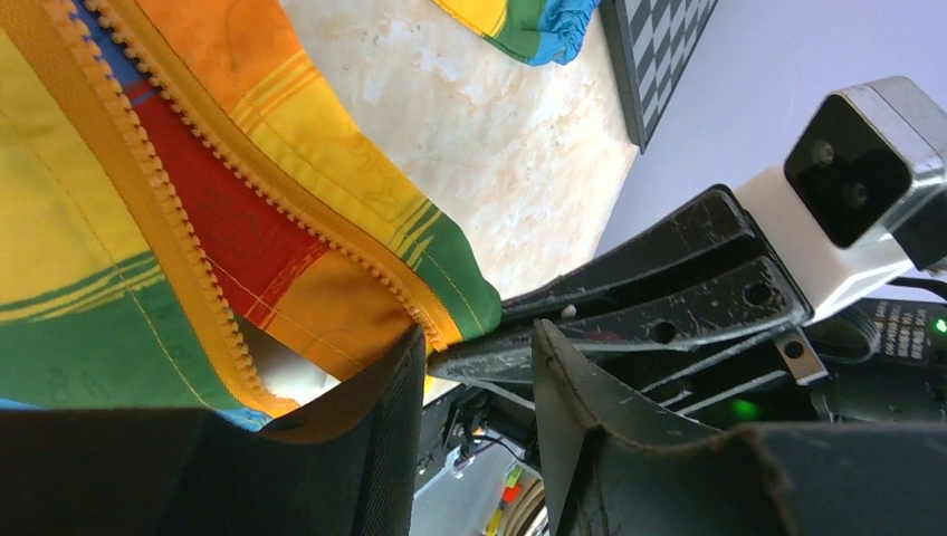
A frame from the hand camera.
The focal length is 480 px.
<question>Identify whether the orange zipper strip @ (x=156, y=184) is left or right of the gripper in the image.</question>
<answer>Left.</answer>
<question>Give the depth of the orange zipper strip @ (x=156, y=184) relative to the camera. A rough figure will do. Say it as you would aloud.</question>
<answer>Four inches.</answer>
